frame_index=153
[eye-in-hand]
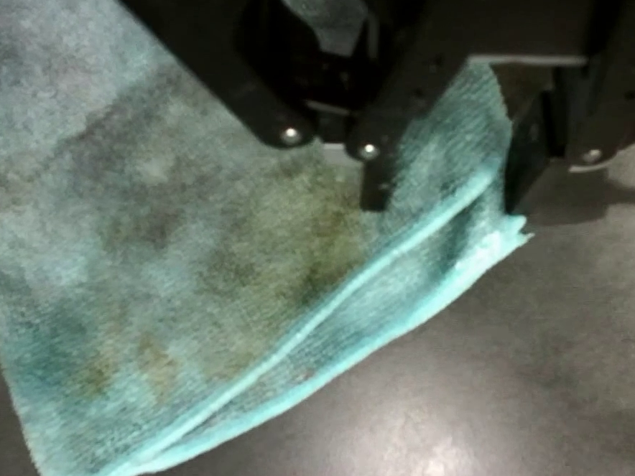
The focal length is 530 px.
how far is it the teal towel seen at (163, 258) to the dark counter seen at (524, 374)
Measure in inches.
The actual distance between the teal towel seen at (163, 258) and the dark counter seen at (524, 374) is close to 4.9 inches.
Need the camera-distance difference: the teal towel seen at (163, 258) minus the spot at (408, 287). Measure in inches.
The teal towel seen at (163, 258) is more remote from the camera than the spot at (408, 287) by 0.9 inches.
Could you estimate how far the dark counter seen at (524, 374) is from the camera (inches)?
The z-distance from the camera to the dark counter seen at (524, 374) is 6.5 inches.
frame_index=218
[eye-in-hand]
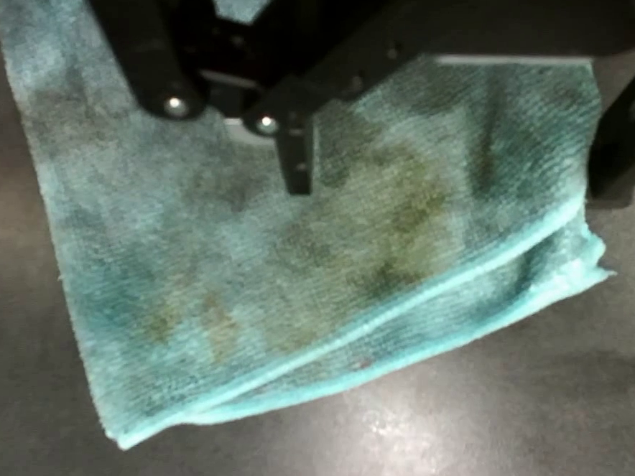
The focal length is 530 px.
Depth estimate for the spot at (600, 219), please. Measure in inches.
The picture puts the spot at (600, 219) at a depth of 6.1 inches.
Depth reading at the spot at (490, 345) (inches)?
The spot at (490, 345) lies at roughly 6.5 inches from the camera.
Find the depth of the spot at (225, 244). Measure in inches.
Along the camera's viewing axis, the spot at (225, 244) is 6.5 inches out.
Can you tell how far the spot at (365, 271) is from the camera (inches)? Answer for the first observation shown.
The range from the camera to the spot at (365, 271) is 6.2 inches.
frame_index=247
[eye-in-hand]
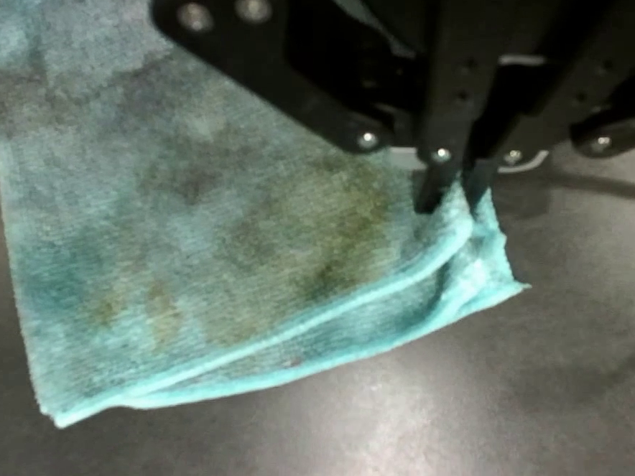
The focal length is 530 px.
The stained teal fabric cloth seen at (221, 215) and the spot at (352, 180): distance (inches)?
The distance separating the stained teal fabric cloth seen at (221, 215) and the spot at (352, 180) is roughly 1.7 inches.
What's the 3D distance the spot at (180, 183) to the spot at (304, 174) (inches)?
Between the spot at (180, 183) and the spot at (304, 174), the distance is 1.6 inches.
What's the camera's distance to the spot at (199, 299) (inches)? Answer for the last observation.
From where the picture was taken, the spot at (199, 299) is about 6.6 inches away.
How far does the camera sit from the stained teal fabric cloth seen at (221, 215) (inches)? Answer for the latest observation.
The range from the camera to the stained teal fabric cloth seen at (221, 215) is 6.7 inches.
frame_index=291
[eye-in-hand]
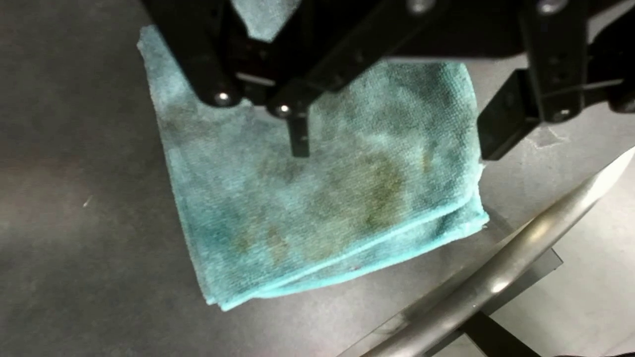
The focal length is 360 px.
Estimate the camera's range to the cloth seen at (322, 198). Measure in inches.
The cloth seen at (322, 198) sits 6.4 inches from the camera.
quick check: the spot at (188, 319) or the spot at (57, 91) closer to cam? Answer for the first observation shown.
From the camera's viewpoint, the closer of the spot at (188, 319) and the spot at (57, 91) is the spot at (188, 319).
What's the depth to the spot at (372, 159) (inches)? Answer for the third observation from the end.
The picture puts the spot at (372, 159) at a depth of 6.2 inches.
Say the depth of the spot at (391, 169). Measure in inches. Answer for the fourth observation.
The z-distance from the camera to the spot at (391, 169) is 6.3 inches.
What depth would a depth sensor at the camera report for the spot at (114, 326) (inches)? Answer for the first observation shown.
Relative to the camera, the spot at (114, 326) sits at a depth of 7.1 inches.
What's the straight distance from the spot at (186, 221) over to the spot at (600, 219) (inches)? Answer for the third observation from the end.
A straight line from the spot at (186, 221) to the spot at (600, 219) would be 5.0 inches long.
